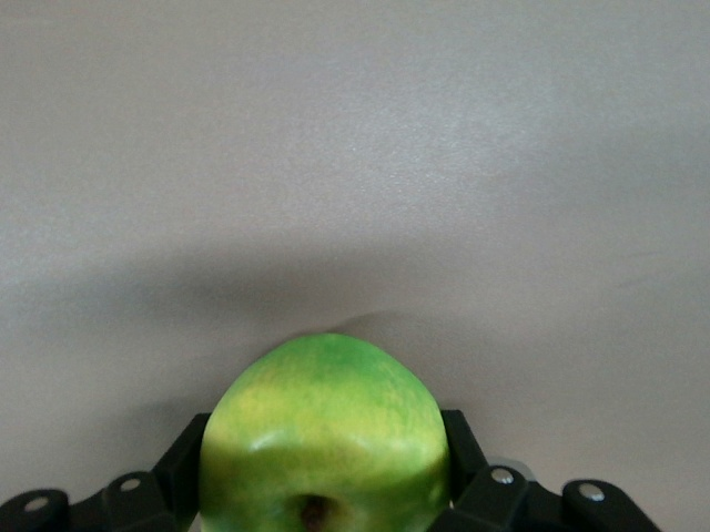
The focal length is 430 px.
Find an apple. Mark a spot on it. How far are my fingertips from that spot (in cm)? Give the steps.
Where the fingertips would meet: at (329, 423), depth ≈ 16.4 cm
Apple: at (324, 440), depth ≈ 11.2 cm
Ahead = object depth - fingertip depth = 11.2 - 16.4 = -5.2 cm
Right of the fingertips ≈ 0.2 cm
Down from the fingertips ≈ -1.5 cm
Total distance = √(ahead² + right² + down²) = √((-5.2)² + 0.2² + (-1.5)²) = 5.4 cm
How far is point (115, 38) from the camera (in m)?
0.16
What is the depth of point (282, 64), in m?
0.16
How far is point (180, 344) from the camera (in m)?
0.17
